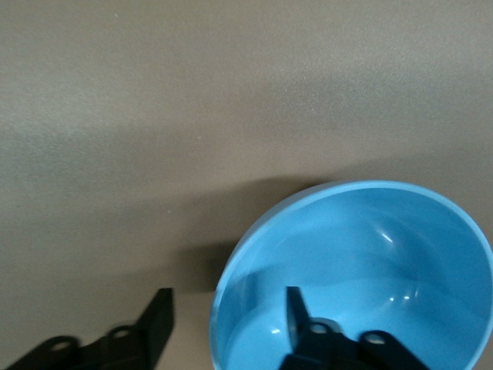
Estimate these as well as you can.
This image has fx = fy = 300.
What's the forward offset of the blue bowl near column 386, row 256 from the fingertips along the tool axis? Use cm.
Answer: 0.9 centimetres
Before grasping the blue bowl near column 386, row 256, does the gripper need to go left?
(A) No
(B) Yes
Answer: A
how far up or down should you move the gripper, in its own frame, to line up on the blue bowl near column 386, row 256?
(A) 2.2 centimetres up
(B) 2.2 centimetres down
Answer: A
